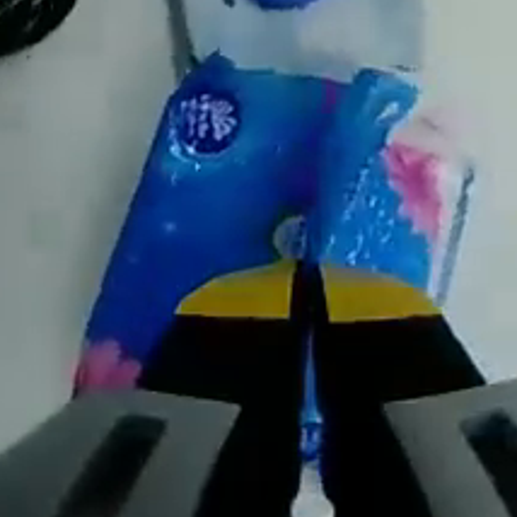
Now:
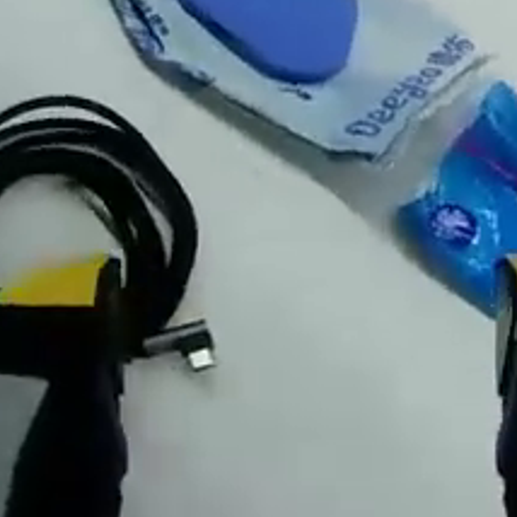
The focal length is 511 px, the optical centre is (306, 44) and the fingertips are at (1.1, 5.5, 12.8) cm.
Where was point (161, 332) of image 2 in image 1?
out of view
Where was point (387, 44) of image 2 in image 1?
[348, 23]
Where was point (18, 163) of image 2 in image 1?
out of view
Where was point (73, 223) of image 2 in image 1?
out of view
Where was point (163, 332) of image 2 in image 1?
out of view
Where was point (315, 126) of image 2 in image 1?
[203, 25]
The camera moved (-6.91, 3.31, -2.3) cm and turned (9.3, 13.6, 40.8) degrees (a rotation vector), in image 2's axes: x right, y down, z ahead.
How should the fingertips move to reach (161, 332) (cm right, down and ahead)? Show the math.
Same point in image 1: out of view, so can't triangulate
Depth by eye ≈ 14.7 cm
Right of the camera ≈ -4.9 cm
Down from the camera ≈ 9.7 cm
From the fingertips = (right, down, depth) - fingertips = (-4.9, 9.7, 14.7) - (1.1, 5.5, 12.8) = (-6.0, 4.2, 1.9) cm
Between the fingers? no
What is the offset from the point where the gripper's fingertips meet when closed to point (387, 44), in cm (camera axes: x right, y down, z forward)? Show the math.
Same point in image 1: (348, 23)
Lens distortion: small
Corrected for the turn = (348, 23) rotated by (-9.3, -13.6, -40.8) degrees = (240, 119)
Disparity in x = 240 - 387 = -147 px
Pixels from centre = 240 - 306 = -66 px
Depth = (focal length × move right - pixels from centre × move ahead) / disparity = (511 × (-6.91) - (-66) × (-2.3)) / (-147) = (-3531.01 - 151.8) / (-147) = -3682.81 / (-147) = 25.1 cm
Right of the camera = (x - centre x) × depth / focal length = (387 - 306) × 25.1 / 511 = 4.0 cm
Down from the camera = (y - centre y) × depth / focal length = (44 - 44) × 25.1 / 511 = 0.0 cm
From the fingertips = (right, down, depth) - fingertips = (4.0, 0.0, 25.1) - (1.1, 5.5, 12.8) = (2.9, -5.5, 12.3) cm
Between the fingers? no
